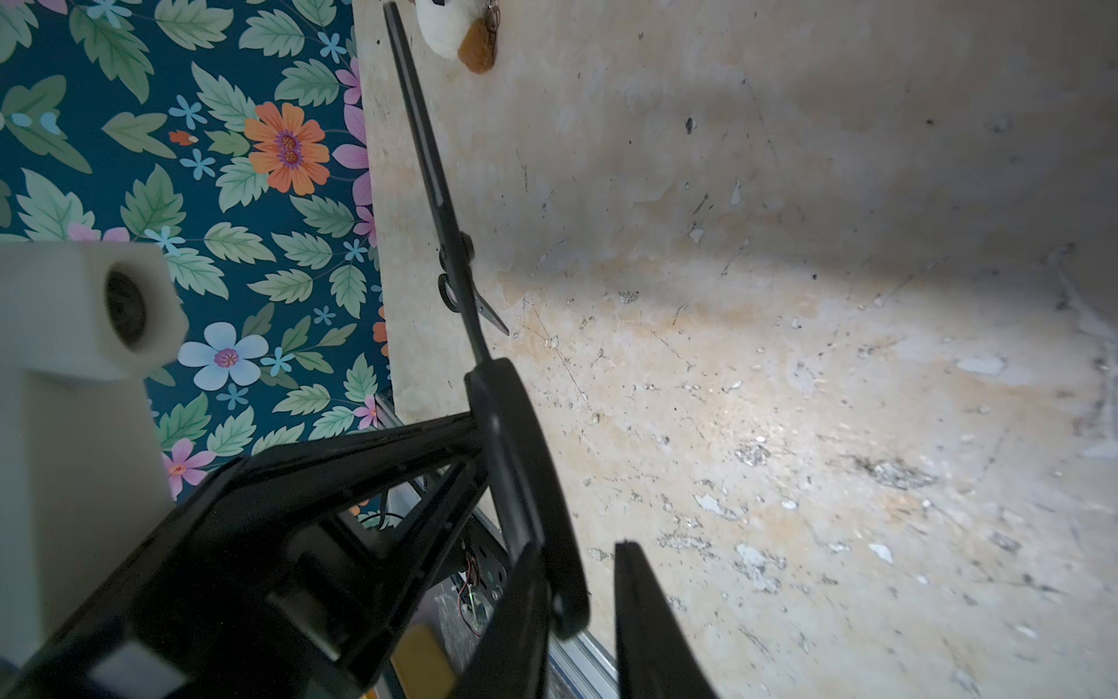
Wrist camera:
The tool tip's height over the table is 11.9 cm.
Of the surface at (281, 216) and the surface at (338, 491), the surface at (281, 216) is lower.
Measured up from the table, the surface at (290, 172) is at 7.3 cm.
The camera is 17.3 cm above the table.
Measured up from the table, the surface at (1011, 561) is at 0.0 cm.
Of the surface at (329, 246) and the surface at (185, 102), the surface at (329, 246) is lower.
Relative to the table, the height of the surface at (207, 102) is 14.0 cm.
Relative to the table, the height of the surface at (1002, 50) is 0.0 cm.
